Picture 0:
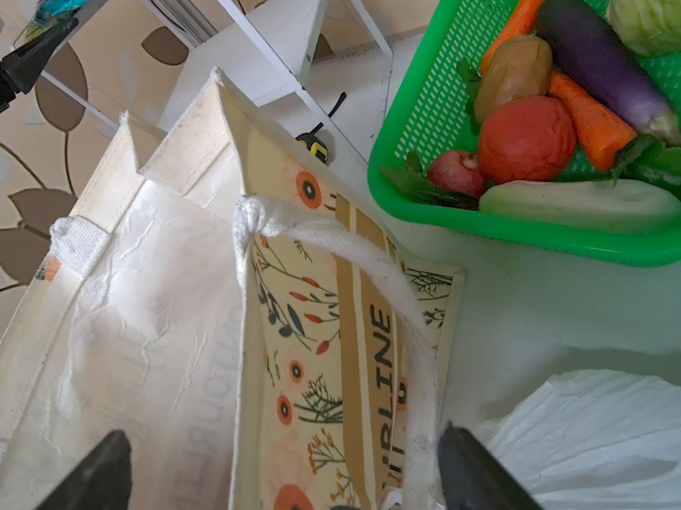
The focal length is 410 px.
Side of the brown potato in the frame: right.
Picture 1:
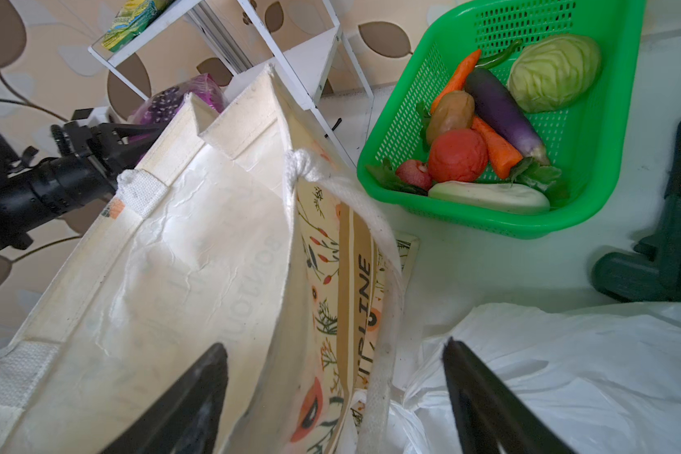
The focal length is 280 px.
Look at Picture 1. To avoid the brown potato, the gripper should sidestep left.
